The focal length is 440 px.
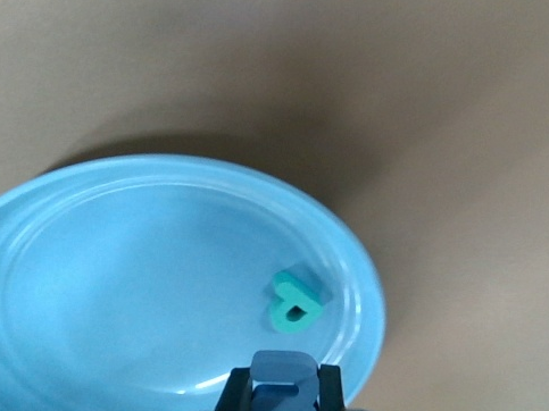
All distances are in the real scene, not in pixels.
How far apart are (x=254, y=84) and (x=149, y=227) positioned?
7.5 centimetres

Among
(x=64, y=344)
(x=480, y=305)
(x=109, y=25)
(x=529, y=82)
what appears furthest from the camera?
(x=480, y=305)

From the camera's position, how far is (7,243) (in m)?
0.185

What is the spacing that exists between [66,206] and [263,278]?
9.0 cm

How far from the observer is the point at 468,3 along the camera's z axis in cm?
17.0

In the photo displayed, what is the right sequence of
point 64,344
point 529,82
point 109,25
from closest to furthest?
point 109,25 < point 529,82 < point 64,344

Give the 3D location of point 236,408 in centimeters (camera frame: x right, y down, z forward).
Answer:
(-1.1, 6.1, 13.0)

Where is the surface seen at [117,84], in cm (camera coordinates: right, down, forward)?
(-5.8, -4.5, 17.1)

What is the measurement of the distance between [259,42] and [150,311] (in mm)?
133

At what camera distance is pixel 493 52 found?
0.180 metres

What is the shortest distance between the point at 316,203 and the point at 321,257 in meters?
0.042

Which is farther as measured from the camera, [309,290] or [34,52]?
[309,290]

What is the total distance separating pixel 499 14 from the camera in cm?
17.3

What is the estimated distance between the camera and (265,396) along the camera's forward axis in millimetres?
141

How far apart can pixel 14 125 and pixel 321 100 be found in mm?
118

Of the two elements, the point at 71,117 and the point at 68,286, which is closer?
the point at 71,117

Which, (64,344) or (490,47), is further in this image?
(64,344)

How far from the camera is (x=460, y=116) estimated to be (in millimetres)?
191

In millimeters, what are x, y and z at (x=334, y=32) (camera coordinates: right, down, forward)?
(23, -66, 170)

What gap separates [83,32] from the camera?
0.534 ft

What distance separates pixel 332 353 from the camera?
230 millimetres

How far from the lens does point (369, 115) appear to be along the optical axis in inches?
7.34

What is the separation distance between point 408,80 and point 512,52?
4.6 centimetres
